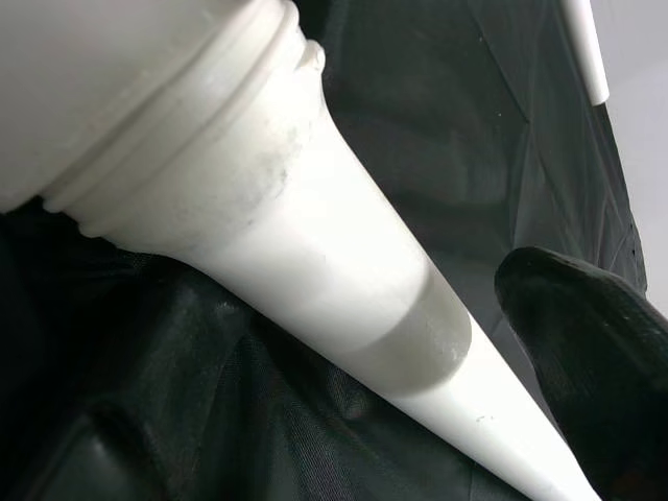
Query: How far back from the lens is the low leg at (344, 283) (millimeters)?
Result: 78 mm.
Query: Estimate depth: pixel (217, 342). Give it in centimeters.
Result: 7.2 cm.
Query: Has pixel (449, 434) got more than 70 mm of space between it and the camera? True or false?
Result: True.
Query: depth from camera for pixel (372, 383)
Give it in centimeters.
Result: 10.0 cm.
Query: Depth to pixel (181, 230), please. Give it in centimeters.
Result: 6.2 cm.
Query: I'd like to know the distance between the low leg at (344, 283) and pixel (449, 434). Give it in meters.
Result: 0.068 m.
